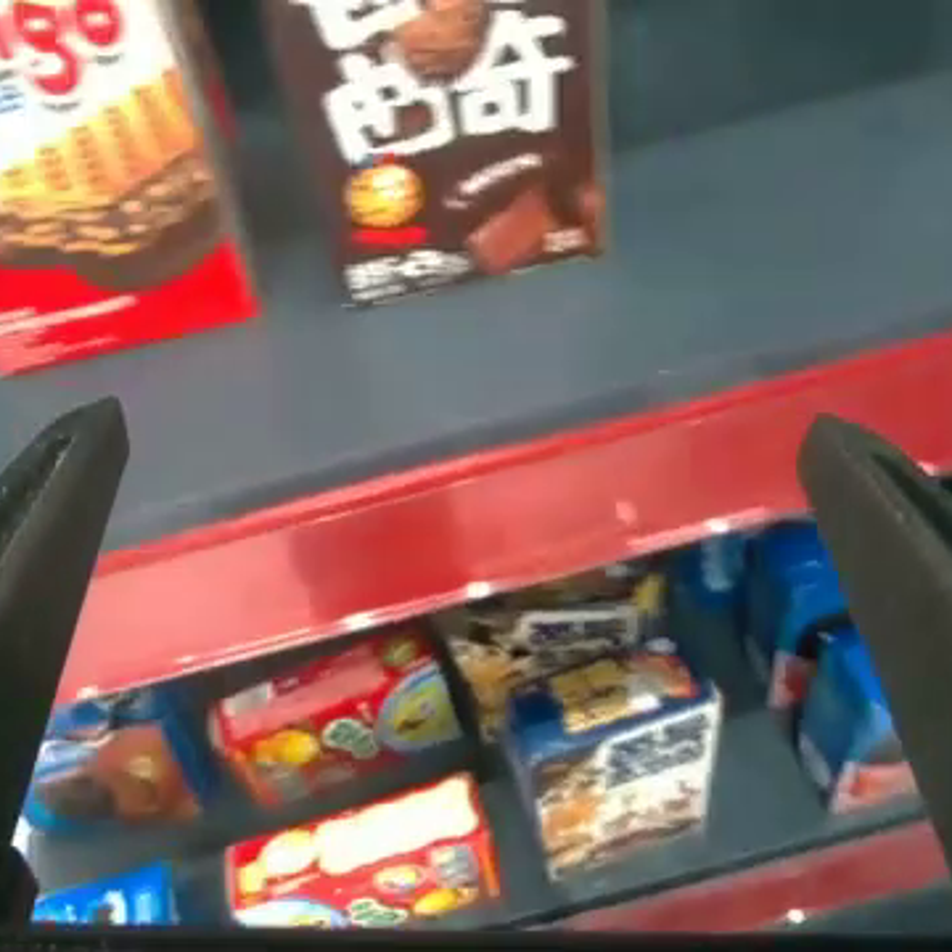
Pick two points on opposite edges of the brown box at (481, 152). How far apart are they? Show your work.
Actual size ≈ 9.1 cm
Edge pixels: (308, 152), (601, 152)
Size in pixels = 601 - 308 = 293 px
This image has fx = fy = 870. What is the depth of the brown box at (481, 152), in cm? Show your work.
Depth = focal length · actual size / size in pixels = 870 · 9.1 / 293 = 27.0 cm
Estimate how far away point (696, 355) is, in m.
0.252
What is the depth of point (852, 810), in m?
0.546
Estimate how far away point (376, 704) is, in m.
0.584
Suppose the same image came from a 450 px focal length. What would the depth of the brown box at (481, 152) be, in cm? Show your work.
Depth = focal length · actual size / size in pixels = 450 · 9.1 / 293 = 14.0 cm
